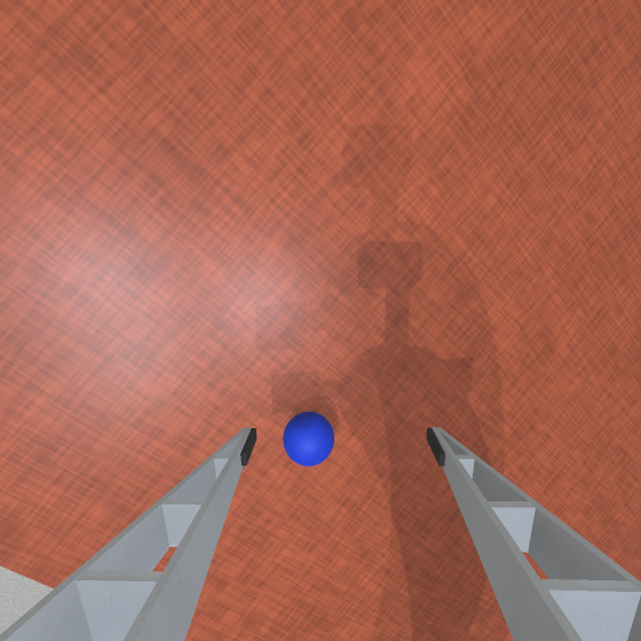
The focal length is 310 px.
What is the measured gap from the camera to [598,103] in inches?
8.61

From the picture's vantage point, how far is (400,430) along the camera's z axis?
0.728ft

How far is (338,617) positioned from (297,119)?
0.339 meters

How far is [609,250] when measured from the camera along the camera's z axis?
9.46 inches

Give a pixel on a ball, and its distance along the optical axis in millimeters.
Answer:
(308,438), 175 millimeters

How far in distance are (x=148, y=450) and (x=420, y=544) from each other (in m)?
0.209

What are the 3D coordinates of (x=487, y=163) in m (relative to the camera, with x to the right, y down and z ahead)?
(0.109, -0.103, 0.206)

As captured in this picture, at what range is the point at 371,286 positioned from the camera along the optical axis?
0.659 ft

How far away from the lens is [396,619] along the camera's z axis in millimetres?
247

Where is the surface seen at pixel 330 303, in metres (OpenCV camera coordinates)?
(0.006, -0.010, 0.197)

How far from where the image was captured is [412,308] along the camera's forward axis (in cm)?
21.0

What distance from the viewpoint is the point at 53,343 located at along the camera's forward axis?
0.166m

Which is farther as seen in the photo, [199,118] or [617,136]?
[617,136]

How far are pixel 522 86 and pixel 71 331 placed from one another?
309 mm

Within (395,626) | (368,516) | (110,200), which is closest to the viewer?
(110,200)

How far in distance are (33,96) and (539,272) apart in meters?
0.314

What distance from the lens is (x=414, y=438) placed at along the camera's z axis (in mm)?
226

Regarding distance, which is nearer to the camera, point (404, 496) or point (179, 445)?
point (179, 445)
